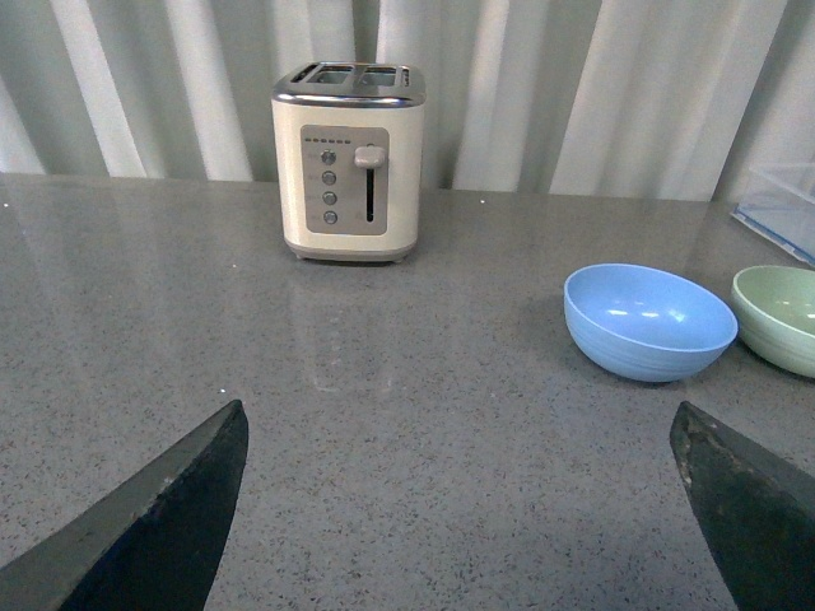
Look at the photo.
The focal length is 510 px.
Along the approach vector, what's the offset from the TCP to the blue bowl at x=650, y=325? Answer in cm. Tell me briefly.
31.0 cm.
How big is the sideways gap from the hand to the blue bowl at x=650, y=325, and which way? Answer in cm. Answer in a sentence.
It's 21.0 cm to the right.
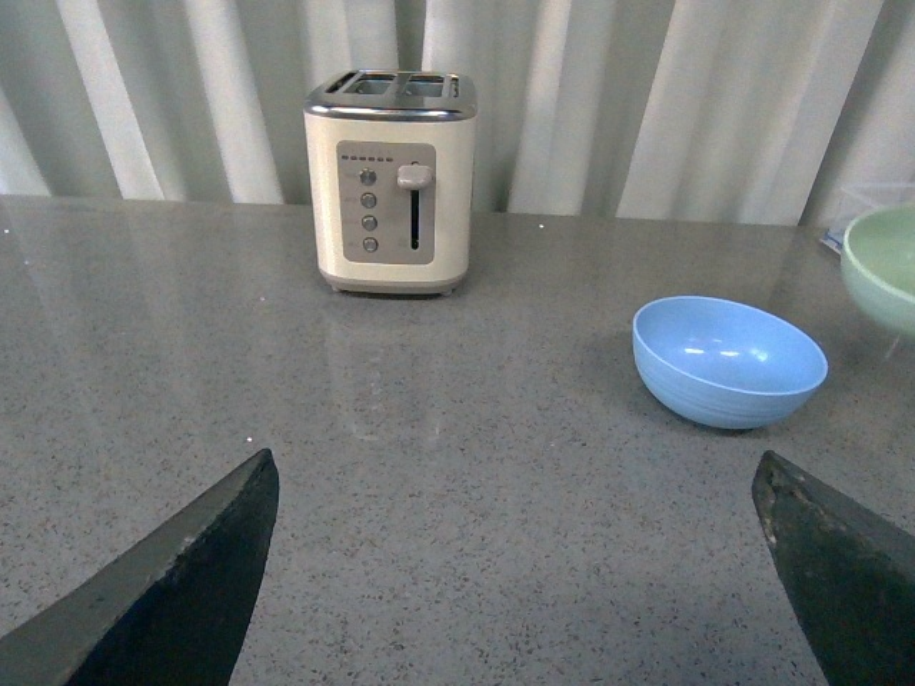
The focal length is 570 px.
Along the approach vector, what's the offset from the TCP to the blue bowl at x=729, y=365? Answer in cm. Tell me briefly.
31.0 cm.
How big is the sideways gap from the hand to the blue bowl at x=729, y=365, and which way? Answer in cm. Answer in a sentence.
It's 21.0 cm to the right.
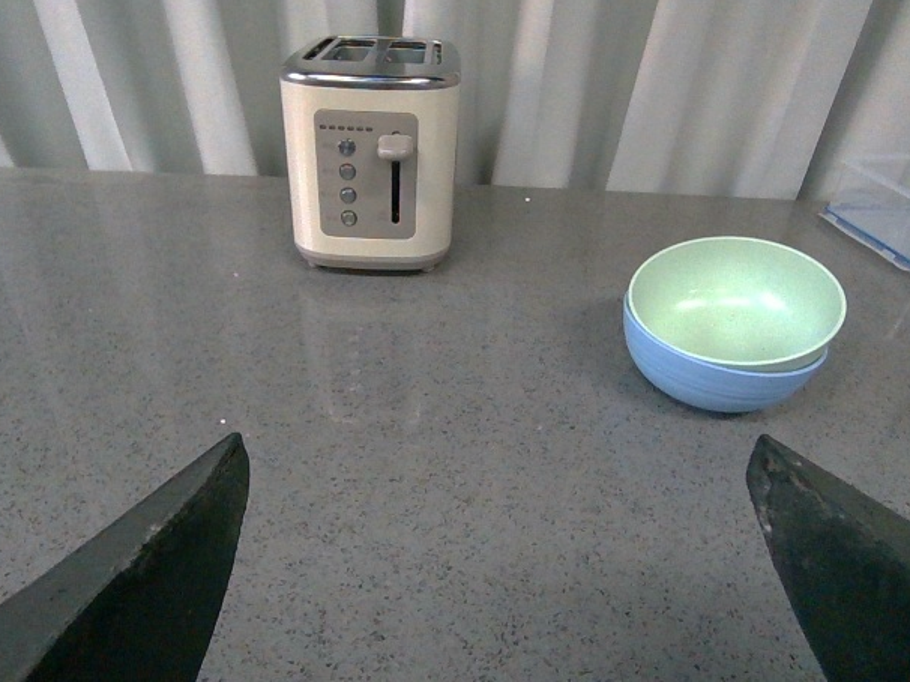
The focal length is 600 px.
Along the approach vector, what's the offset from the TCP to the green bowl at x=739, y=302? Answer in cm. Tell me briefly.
32.7 cm.
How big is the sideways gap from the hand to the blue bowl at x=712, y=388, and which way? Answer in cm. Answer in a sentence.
It's 16.4 cm to the right.
